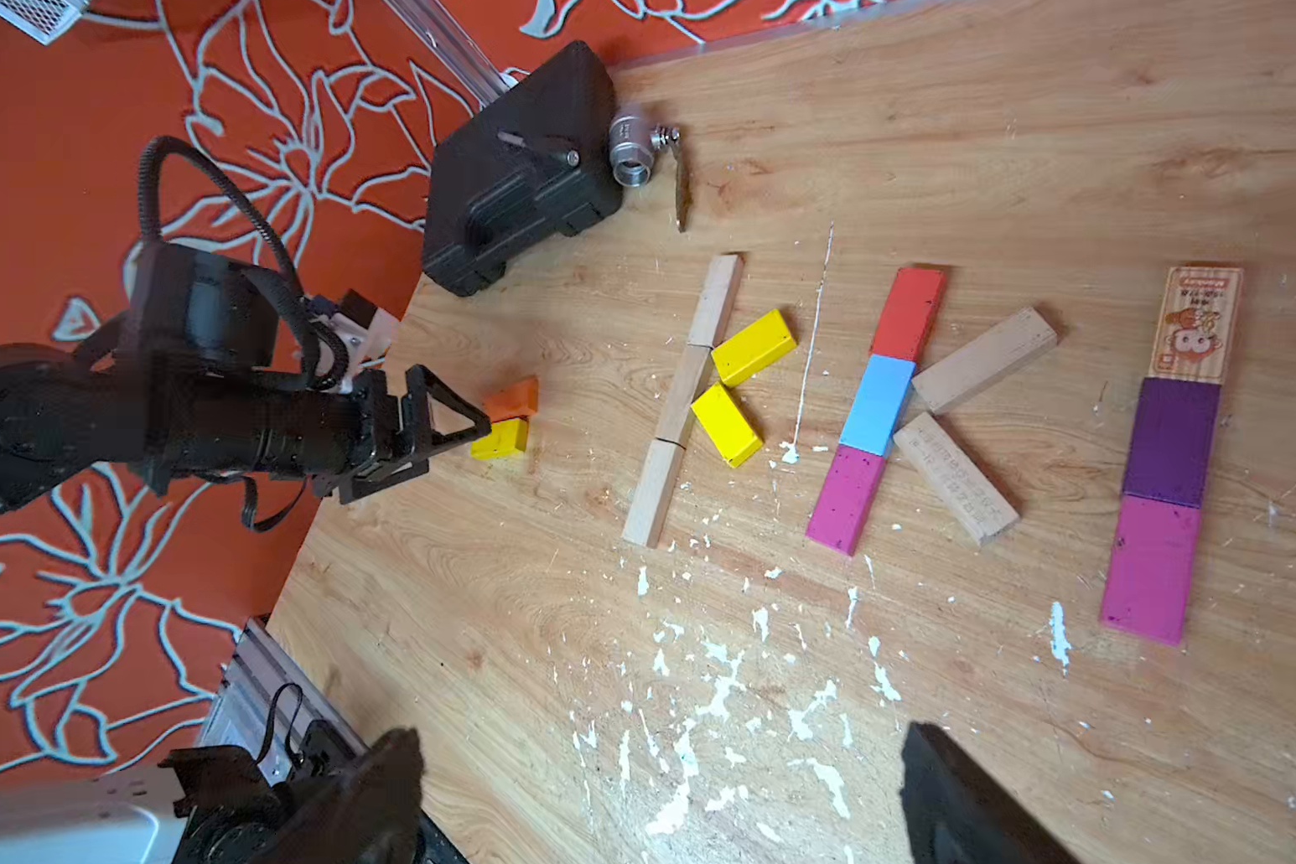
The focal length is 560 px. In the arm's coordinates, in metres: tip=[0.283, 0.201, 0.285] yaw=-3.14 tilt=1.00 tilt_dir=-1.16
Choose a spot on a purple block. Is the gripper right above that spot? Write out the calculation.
Purple block: pixel (1174, 426)
Spot straight below the gripper: (927, 727)
Offset right in the image ≈ 0.138 m
Offset up in the image ≈ 0.129 m
Image right, in the arm's axes = (cos(yaw), sin(yaw)) = (cos(-3.14), sin(-3.14)) = (-1.000, -0.002)
Image up, in the arm's axes = (-sin(yaw), cos(yaw)) = (0.002, -1.000)
Move = offset right × image right + offset up × image up = 0.138 × (-1.000, -0.002) + 0.129 × (0.002, -1.000) = (-0.138, -0.129) m
Goal = tip + move = (0.283, 0.201) + (-0.138, -0.129) = (0.145, 0.072) m
Length of the move = √((-0.138)² + (-0.129)²) = 0.189 m
Lined up (within 0.02 m)? 0.189 ≥ 0.02, so no
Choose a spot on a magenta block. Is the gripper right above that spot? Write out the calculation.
Magenta block: pixel (1158, 530)
Spot straight below the gripper: (927, 727)
Offset right in the image ≈ 0.119 m
Offset up in the image ≈ 0.082 m
Image right, in the arm's axes = (cos(yaw), sin(yaw)) = (cos(-3.14), sin(-3.14)) = (-1.000, -0.002)
Image up, in the arm's axes = (-sin(yaw), cos(yaw)) = (0.002, -1.000)
Move = offset right × image right + offset up × image up = 0.119 × (-1.000, -0.002) + 0.082 × (0.002, -1.000) = (-0.119, -0.082) m
Goal = tip + move = (0.283, 0.201) + (-0.119, -0.082) = (0.164, 0.119) m
Length of the move = √((-0.119)² + (-0.082)²) = 0.145 m
Lined up (within 0.02 m)? 0.145 ≥ 0.02, so no
